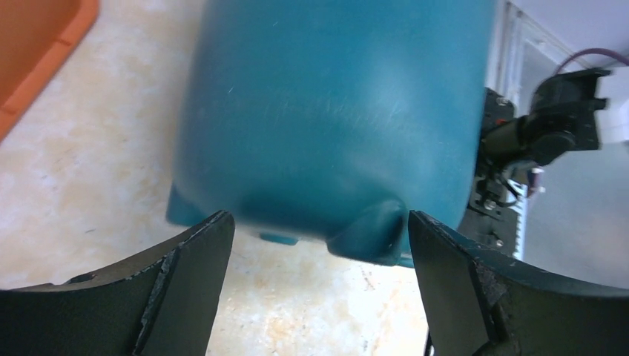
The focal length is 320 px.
Out of the smooth teal container at 333,111 and the orange bin at 44,25, the TCP is closer to the smooth teal container.
